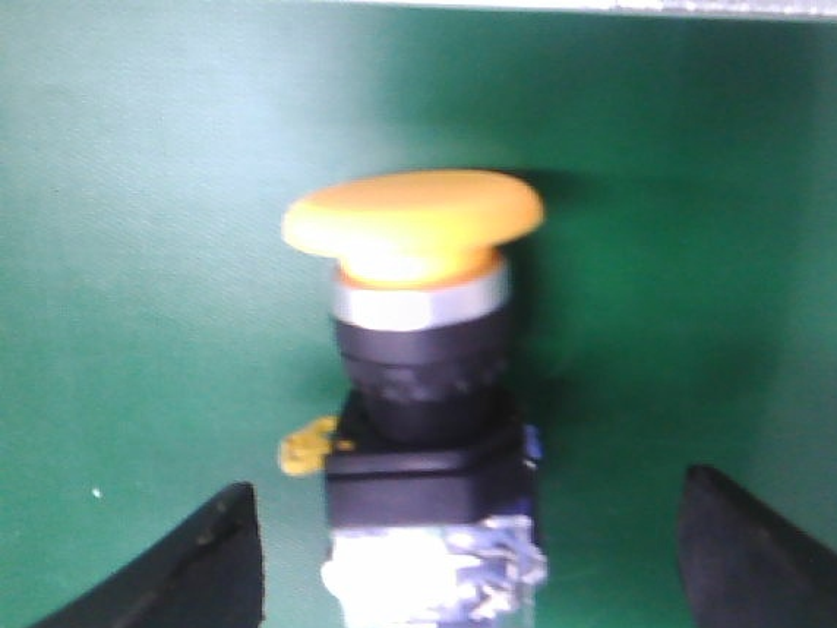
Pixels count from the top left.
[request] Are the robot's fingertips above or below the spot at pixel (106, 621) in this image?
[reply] above
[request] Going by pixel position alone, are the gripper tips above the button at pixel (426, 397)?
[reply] no
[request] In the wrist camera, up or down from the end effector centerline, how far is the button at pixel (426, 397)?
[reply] 0.019 m up
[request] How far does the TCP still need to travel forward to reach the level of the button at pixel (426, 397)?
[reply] about 0.010 m
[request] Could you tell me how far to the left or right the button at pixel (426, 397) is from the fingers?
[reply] 0.009 m to the left
